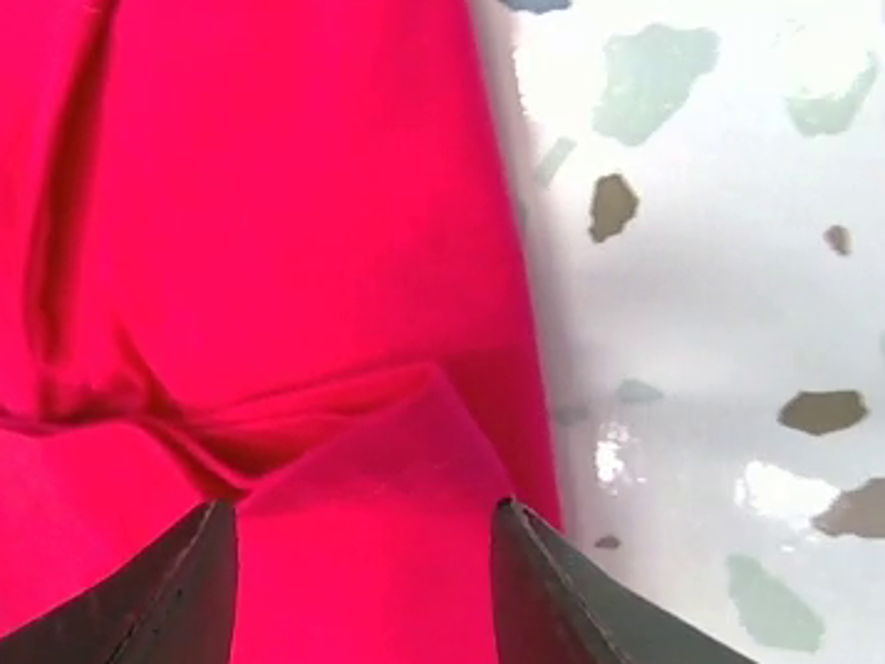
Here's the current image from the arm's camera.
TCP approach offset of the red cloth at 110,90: 110 mm
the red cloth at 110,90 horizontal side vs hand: left
